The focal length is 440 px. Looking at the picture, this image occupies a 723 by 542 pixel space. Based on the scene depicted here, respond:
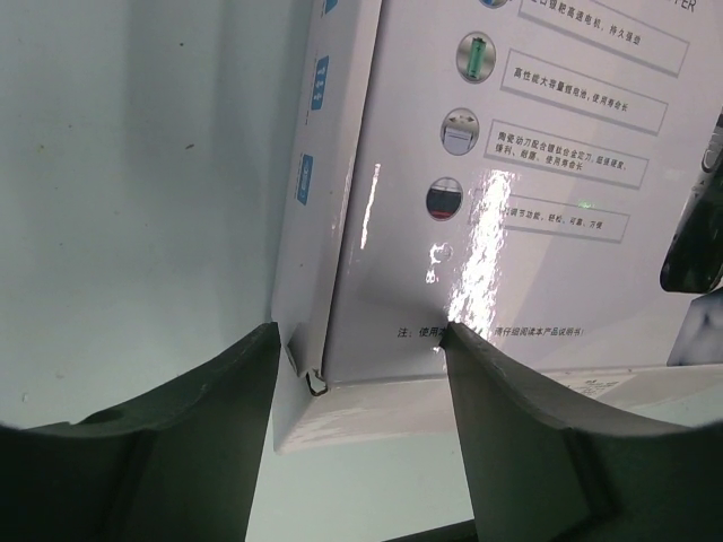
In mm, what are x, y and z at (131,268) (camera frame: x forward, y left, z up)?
(170, 88, -2)

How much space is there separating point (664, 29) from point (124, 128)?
19.0 cm

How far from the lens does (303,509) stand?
0.801 ft

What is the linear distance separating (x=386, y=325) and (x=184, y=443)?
0.076 m

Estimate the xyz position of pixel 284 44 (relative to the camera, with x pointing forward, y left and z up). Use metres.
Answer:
(0.166, 0.029, 0.081)

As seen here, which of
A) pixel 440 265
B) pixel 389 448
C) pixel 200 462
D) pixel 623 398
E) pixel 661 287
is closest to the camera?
pixel 200 462

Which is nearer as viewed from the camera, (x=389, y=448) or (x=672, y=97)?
(x=672, y=97)

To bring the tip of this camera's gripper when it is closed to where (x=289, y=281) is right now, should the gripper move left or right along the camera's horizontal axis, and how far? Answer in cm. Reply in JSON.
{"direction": "left", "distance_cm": 2.4}

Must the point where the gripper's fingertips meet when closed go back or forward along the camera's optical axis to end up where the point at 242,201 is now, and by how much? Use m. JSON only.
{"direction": "forward", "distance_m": 0.029}

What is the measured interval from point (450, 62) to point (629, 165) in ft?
0.268

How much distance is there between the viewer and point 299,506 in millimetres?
242

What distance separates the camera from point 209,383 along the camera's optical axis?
0.304 ft

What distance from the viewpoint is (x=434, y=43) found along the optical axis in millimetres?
123

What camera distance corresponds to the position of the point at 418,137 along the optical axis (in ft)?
0.419

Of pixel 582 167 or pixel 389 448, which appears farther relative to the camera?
pixel 389 448

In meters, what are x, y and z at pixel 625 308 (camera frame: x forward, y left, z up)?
(0.175, -0.105, -0.019)

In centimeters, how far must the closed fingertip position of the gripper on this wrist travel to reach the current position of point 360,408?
3.5

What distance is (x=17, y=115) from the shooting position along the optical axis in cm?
14.3

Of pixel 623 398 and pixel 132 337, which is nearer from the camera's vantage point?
pixel 132 337

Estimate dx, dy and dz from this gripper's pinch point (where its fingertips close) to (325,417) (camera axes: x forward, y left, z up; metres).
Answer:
(0.008, 0.011, -0.037)

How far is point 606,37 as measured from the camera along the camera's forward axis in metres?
0.144

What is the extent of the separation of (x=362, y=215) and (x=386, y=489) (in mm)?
204

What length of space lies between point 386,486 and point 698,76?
0.250 meters

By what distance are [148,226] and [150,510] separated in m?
0.124

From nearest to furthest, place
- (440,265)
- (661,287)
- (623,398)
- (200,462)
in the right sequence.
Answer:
1. (200,462)
2. (440,265)
3. (661,287)
4. (623,398)

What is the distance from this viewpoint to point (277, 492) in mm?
233

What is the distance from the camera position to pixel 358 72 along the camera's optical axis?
0.389ft
